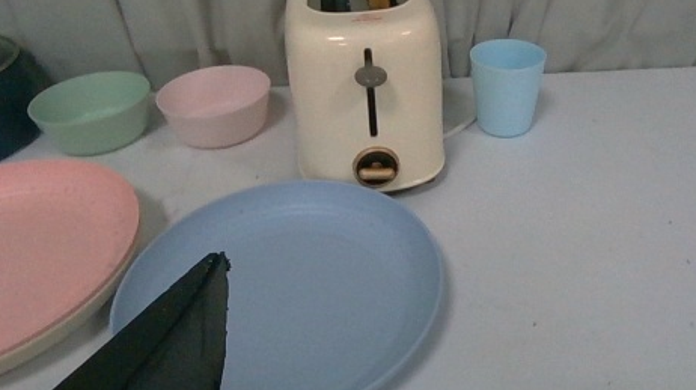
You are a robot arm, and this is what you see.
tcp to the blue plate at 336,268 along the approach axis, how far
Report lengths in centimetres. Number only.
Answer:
26.4
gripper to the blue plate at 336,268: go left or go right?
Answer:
left
